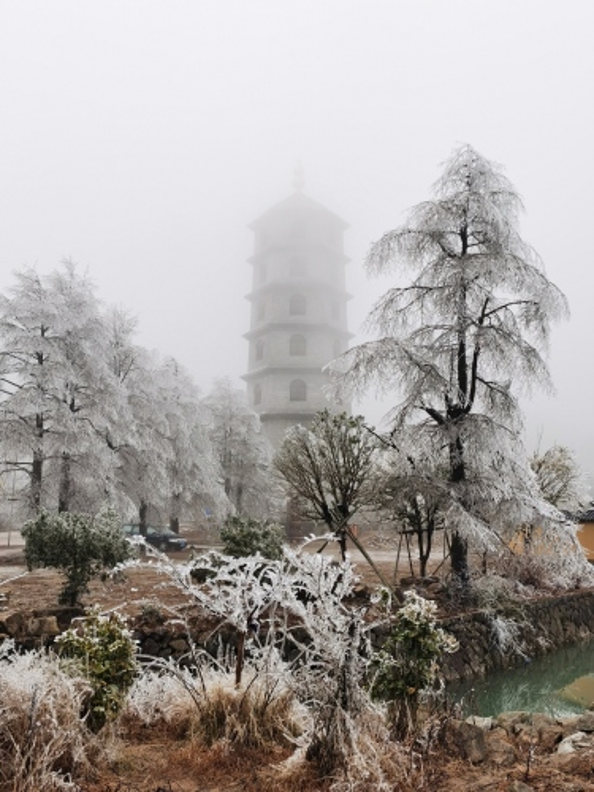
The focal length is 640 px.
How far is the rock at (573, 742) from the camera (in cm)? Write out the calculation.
Edges: (557, 751), (588, 736)
True size ≈ 29.8 cm
Apparent size = √((588 − 557)² + (751 − 736)²) = 34 px
Distance from the camera = focal length × true size ÷ apparent size = 640 × 29.8 ÷ 34 = 560.9 cm
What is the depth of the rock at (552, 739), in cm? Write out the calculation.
Edges: (550, 724), (550, 752)
True size ≈ 25.6 cm
Apparent size = 752 − 724 = 28 px
Distance from the camera = focal length × true size ÷ apparent size = 640 × 25.6 ÷ 28 = 585.1 cm
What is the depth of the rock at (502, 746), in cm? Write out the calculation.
Edges: (500, 729), (500, 766)
True size ≈ 28.8 cm
Apparent size = 766 − 729 = 37 px
Distance from the camera = focal length × true size ÷ apparent size = 640 × 28.8 ÷ 37 = 498.2 cm
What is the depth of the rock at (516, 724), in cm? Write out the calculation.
Edges: (495, 719), (532, 719)
True size ≈ 39.5 cm
Apparent size = 532 − 495 = 37 px
Distance from the camera = focal length × true size ÷ apparent size = 640 × 39.5 ÷ 37 = 683.2 cm
